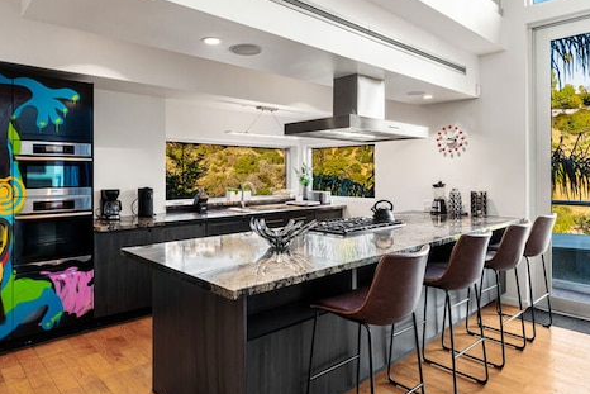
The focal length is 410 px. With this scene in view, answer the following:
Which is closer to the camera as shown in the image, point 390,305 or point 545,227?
point 390,305

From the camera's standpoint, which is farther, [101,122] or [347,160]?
[347,160]

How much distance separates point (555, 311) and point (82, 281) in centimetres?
454

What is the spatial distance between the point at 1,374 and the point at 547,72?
17.7ft

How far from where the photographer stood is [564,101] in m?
4.12

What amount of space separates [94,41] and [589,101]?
4532mm

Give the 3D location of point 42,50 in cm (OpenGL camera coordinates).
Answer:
(-198, 115, -312)

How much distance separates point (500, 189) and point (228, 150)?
348cm

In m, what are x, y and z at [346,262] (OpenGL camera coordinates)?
(0.27, -0.35, -2.18)

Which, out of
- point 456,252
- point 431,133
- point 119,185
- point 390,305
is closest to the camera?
point 390,305

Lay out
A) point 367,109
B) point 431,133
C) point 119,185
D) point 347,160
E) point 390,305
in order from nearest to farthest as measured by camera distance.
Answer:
point 390,305 < point 367,109 < point 119,185 < point 431,133 < point 347,160

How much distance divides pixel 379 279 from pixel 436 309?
1.70 meters

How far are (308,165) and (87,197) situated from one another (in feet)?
13.1

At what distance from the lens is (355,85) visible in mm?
3455

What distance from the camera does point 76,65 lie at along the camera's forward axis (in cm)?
329

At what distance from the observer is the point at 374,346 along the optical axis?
9.14 feet

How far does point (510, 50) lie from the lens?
430 cm

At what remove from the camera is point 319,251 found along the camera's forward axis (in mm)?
2484

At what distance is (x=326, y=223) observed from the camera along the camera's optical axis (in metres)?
3.54

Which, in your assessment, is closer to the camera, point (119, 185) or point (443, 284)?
point (443, 284)

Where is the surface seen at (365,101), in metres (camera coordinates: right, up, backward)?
(0.60, 0.82, -3.53)

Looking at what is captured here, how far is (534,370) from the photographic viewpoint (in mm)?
3011

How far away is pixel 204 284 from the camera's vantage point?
1831mm
